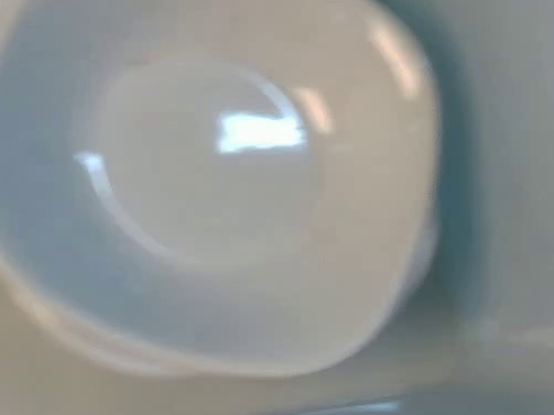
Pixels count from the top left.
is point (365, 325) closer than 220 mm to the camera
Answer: No
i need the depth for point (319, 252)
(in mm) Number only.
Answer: 307
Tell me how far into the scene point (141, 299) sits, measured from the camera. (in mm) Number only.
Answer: 290
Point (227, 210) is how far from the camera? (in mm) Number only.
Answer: 311
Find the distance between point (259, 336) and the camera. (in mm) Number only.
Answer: 289
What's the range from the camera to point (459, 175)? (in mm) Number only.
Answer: 334
